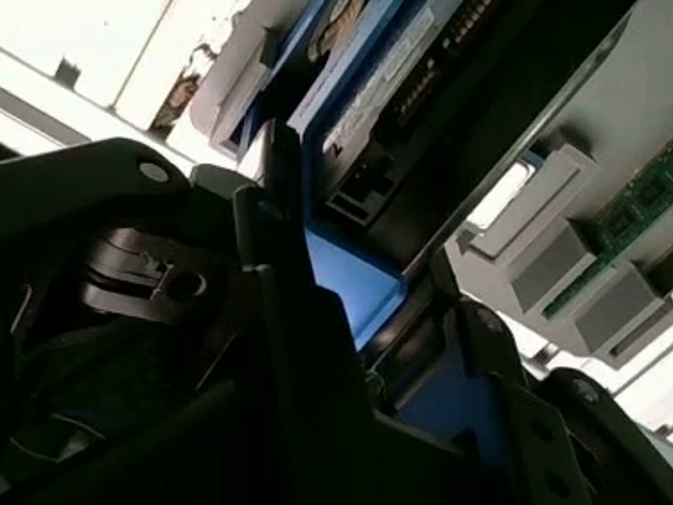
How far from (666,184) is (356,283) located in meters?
0.17

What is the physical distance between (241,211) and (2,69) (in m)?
0.19

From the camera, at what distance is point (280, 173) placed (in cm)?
13.4

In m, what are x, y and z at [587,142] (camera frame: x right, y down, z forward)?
(0.093, -0.041, 0.271)

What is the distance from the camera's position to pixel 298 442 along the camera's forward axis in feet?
0.24

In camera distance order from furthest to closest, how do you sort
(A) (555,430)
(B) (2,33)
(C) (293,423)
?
1. (B) (2,33)
2. (A) (555,430)
3. (C) (293,423)

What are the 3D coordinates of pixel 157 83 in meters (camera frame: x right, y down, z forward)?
(-0.068, -0.064, 0.264)

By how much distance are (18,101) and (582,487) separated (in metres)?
0.25

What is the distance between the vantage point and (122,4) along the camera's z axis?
24.9cm

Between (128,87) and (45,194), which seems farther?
(128,87)

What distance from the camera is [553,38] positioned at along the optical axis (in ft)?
0.41

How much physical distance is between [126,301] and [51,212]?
0.02m

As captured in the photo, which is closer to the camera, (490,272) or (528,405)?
(528,405)

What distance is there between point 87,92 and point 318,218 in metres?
0.16

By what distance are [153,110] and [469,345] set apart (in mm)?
190

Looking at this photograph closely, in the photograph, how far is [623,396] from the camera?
1.139 feet

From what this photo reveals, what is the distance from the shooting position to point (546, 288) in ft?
0.92

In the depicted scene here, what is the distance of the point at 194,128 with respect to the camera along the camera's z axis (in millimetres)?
273

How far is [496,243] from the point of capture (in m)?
0.28

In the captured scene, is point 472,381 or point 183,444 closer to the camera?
point 183,444

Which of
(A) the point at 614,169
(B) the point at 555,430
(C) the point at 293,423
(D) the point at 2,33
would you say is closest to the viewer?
(C) the point at 293,423

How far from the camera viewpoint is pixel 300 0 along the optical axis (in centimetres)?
24.3

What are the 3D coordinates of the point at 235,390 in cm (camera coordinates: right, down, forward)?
(-1.2, 1.7, 8.6)
